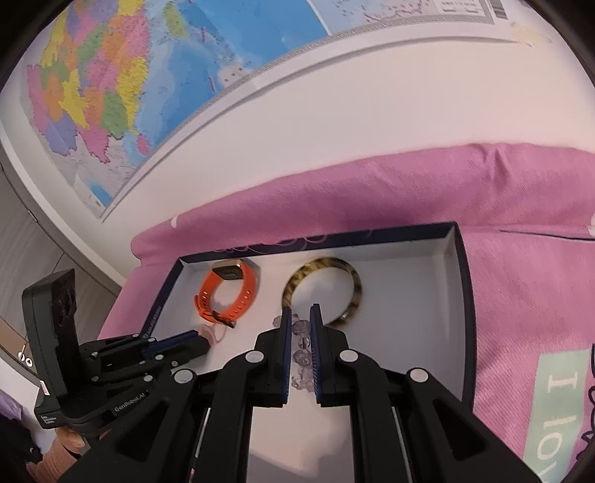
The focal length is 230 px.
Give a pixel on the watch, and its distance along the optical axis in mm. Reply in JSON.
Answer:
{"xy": [229, 294], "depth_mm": 218}

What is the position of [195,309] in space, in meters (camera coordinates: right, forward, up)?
(-0.115, 0.230, -0.058)

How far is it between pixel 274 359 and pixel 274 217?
194mm

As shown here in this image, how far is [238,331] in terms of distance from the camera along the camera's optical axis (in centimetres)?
18.3

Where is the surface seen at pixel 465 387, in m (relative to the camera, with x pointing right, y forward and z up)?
(0.076, 0.071, -0.060)

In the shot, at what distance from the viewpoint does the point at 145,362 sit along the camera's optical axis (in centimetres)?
13.2

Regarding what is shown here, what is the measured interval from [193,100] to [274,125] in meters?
0.095

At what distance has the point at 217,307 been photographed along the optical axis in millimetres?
214

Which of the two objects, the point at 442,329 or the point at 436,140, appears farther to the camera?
the point at 436,140

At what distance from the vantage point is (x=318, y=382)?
0.209 ft

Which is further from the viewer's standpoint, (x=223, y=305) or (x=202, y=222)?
(x=202, y=222)

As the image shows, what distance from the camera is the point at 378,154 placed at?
18.0 cm

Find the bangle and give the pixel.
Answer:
[322,290]

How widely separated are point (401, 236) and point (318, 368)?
10.4cm

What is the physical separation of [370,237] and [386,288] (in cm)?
3.6

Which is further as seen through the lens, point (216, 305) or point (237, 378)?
point (216, 305)

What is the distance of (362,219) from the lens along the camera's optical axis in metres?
0.210

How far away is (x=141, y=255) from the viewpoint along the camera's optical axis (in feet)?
1.550

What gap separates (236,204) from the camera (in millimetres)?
265
